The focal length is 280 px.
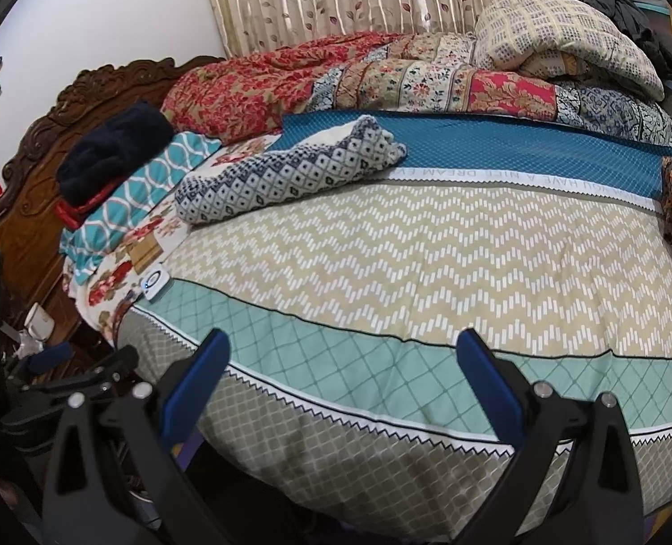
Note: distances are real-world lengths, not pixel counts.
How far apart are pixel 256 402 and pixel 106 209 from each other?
727mm

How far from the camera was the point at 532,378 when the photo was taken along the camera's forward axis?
184 millimetres

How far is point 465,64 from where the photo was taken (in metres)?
0.553

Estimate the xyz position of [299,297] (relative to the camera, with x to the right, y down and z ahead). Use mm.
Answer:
(-44, 30, 329)

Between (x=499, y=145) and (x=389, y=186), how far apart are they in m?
0.261

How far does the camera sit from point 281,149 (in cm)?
68.5

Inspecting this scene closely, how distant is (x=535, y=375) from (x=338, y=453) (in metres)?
0.183

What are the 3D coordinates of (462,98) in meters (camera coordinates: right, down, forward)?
(0.307, -0.421, 0.524)

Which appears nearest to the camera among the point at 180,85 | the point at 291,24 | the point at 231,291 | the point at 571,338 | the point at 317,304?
the point at 571,338

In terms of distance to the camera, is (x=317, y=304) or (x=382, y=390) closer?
(x=382, y=390)

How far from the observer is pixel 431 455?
0.172m

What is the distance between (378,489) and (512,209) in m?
0.368

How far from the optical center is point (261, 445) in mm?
214

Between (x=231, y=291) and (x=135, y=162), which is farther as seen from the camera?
(x=135, y=162)

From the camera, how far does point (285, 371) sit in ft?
0.870

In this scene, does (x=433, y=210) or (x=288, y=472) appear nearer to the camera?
(x=288, y=472)

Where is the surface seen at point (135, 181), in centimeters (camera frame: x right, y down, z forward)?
(-61.1, -26.7, 64.3)

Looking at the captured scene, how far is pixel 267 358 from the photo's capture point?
11.00 inches

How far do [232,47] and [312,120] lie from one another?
3.422ft

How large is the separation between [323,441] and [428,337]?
0.137 m

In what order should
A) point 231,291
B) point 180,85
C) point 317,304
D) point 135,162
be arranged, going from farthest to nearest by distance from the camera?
point 180,85 → point 135,162 → point 231,291 → point 317,304

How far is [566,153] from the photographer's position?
376 mm

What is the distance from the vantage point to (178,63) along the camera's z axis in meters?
0.921
